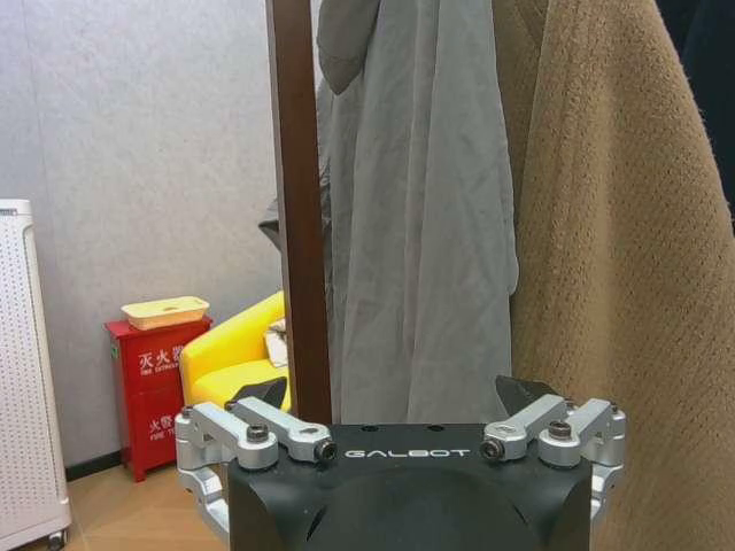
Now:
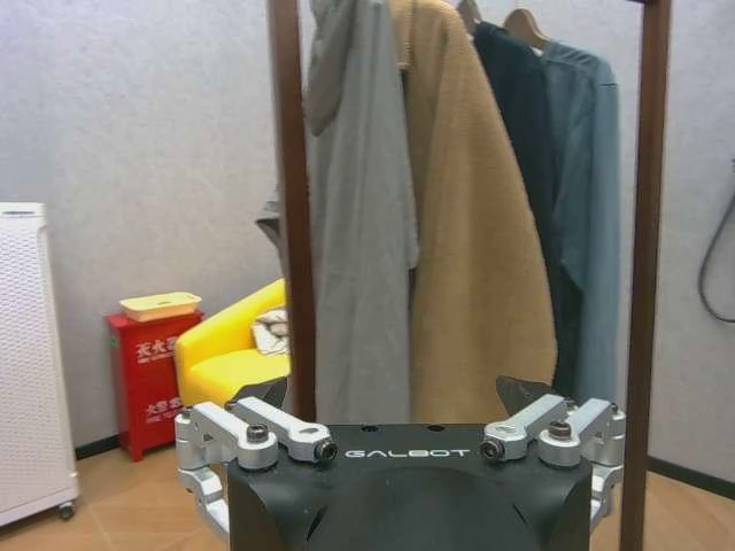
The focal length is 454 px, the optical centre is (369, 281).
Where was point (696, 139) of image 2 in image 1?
out of view
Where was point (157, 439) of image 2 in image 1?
[161, 457]
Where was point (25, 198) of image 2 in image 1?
[17, 194]
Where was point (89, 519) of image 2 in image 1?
[81, 549]
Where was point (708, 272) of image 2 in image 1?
out of view
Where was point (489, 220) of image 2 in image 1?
[645, 212]
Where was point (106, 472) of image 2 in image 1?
[104, 494]
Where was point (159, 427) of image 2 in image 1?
[162, 444]
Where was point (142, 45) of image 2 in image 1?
[147, 27]
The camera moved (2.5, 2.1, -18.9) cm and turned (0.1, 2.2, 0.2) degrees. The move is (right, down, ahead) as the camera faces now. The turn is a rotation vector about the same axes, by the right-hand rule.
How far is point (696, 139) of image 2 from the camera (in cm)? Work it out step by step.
Same point in image 1: out of view, so can't triangulate
Depth by eye ~ 146.7 cm
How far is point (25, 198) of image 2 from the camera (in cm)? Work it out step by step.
Same point in image 1: (17, 194)
Lens distortion: small
Corrected for the turn = (17, 194) rotated by (-0.1, -2.2, -0.2) degrees = (-12, 193)
Parallax in x = -12 - 25 = -37 px
Pixels from centre = -12 - 369 = -381 px
Depth = (focal length * move right - pixels from centre * move ahead) / parallax = (454 * 2.5 - (-381) * (-18.9)) / (-37) = (1135 - 7200.9) / (-37) = -6065.9 / (-37) = 163.9 cm
